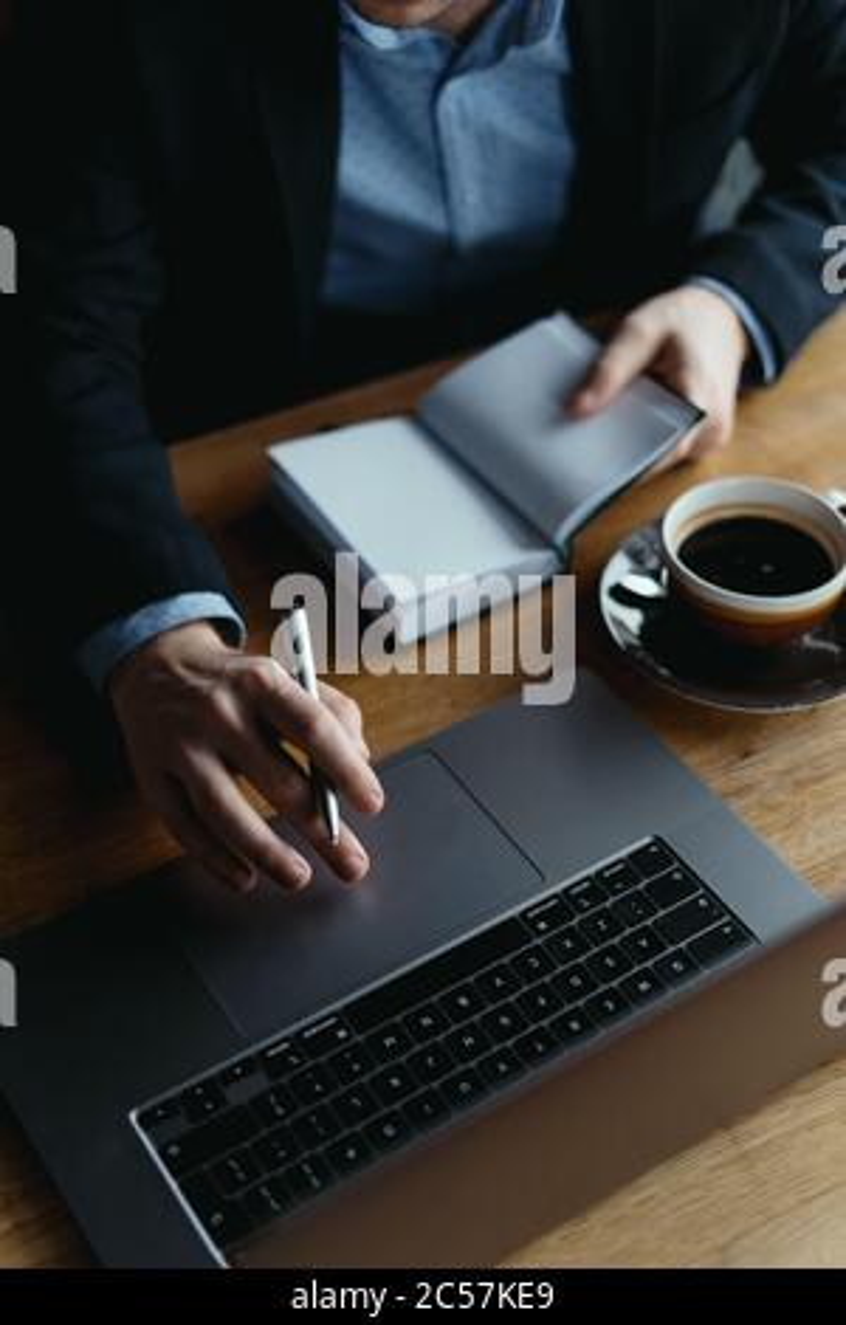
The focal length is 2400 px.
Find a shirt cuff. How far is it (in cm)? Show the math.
Position in the image: (150, 627)
Edge pixels: (77, 658), (229, 604)
Apparent size = √((229 − 77)² + (658 − 604)²) = 161 px
True size ≈ 7.9 cm
Depth = focal length × true size ÷ apparent size = 2400 × 7.9 ÷ 161 = 117.8 cm
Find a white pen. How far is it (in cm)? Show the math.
Position in the image: (314, 692)
Edge pixels: (294, 607), (334, 844)
Apparent size = √((334 − 294)² + (844 − 607)²) = 240 px
True size ≈ 10.9 cm
Depth = focal length × true size ÷ apparent size = 2400 × 10.9 ÷ 240 = 109.0 cm
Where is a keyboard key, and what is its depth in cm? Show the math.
Position in the image: (438, 974)
Edge pixels: (351, 1021), (525, 928)
Apparent size = √((525 − 351)² + (1021 − 928)²) = 197 px
True size ≈ 8.7 cm
Depth = focal length × true size ÷ apparent size = 2400 × 8.7 ÷ 197 = 106.0 cm
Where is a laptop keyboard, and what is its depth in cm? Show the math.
Position in the image: (432, 1041)
Edge pixels: (173, 1182), (709, 889)
Apparent size = √((709 − 173)² + (1182 − 889)²) = 611 px
True size ≈ 26.2 cm
Depth = focal length × true size ÷ apparent size = 2400 × 26.2 ÷ 611 = 102.9 cm
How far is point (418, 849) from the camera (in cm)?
111.9
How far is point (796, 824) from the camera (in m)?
1.133
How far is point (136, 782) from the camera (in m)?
1.153
